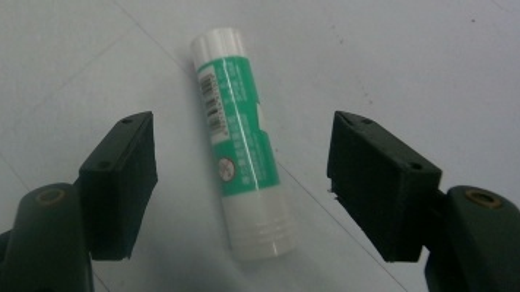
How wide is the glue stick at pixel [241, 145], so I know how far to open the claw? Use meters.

0.024 meters

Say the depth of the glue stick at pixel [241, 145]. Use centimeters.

12.9 centimeters

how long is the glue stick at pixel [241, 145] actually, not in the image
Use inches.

3.8 inches

